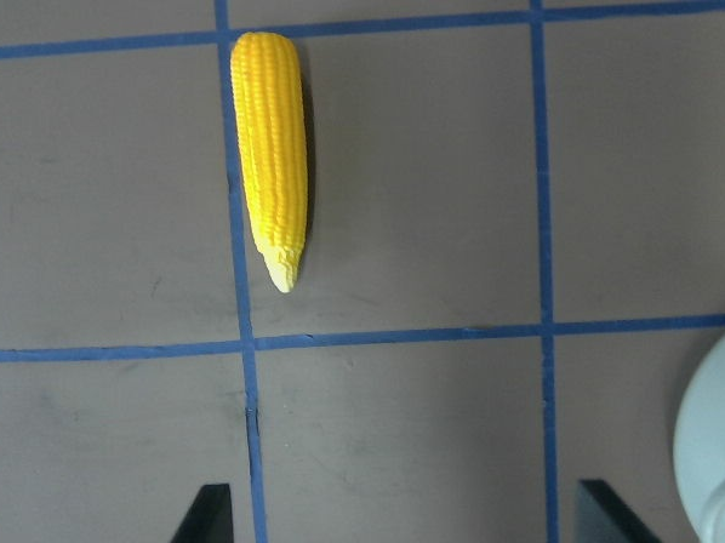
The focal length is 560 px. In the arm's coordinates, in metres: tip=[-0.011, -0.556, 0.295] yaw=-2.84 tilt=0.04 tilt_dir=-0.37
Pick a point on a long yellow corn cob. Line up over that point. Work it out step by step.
Long yellow corn cob: at (263, 59)
Going straight down, the gripper lands at: (382, 334)
Error right in the picture ≈ -0.084 m
Error up in the picture ≈ 0.203 m
Picture right, in the arm's axes = (cos(yaw), sin(yaw)) = (cos(-2.84), sin(-2.84)) = (-0.955, -0.297)
Picture up, in the arm's axes = (-sin(yaw), cos(yaw)) = (0.297, -0.955)
Move = error right × picture right + error up × picture up = -0.084 × (-0.955, -0.297) + 0.203 × (0.297, -0.955) = (0.141, -0.169) m
New position = tip + move = (-0.011, -0.556) + (0.141, -0.169) = (0.130, -0.725) m
Distance to move = √(0.141² + (-0.169)²) = 0.220 m
Lined up before moving (within 0.02 m)? 0.220 ≥ 0.02, so no
